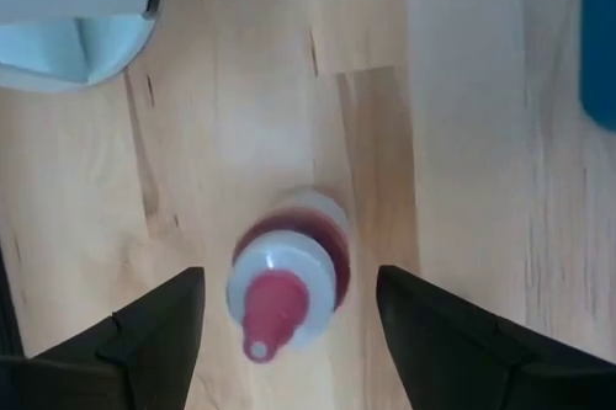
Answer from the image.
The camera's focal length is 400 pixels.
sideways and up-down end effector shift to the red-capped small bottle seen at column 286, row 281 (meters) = left: 0.003, up: 0.008
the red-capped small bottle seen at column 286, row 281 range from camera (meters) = 0.096
